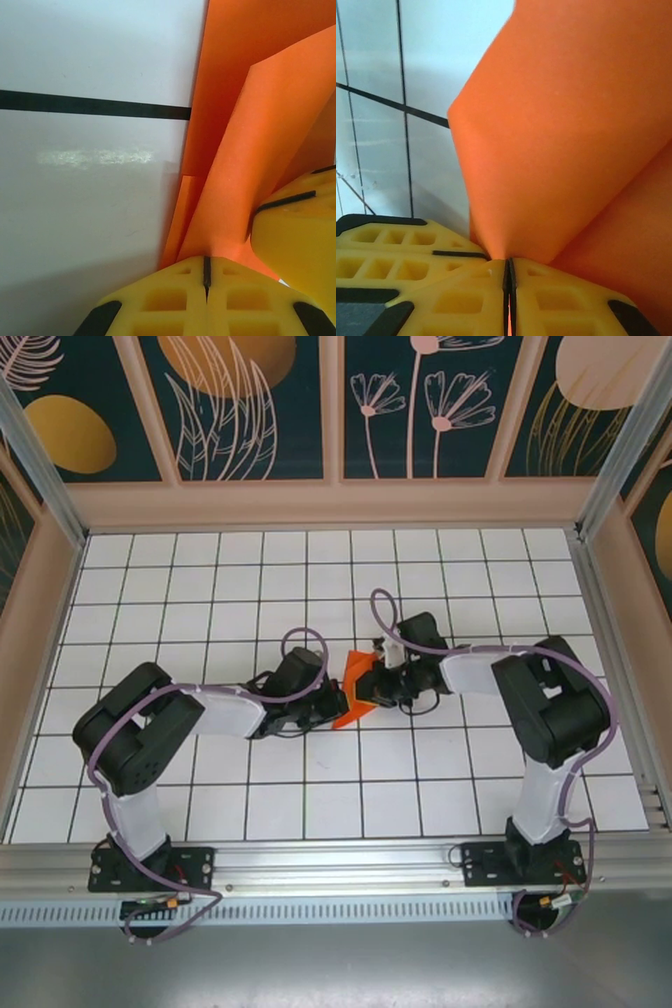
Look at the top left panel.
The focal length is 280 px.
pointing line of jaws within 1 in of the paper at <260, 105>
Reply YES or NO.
NO
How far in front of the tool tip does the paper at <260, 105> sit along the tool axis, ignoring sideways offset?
Roughly 15 mm ahead of the tips.
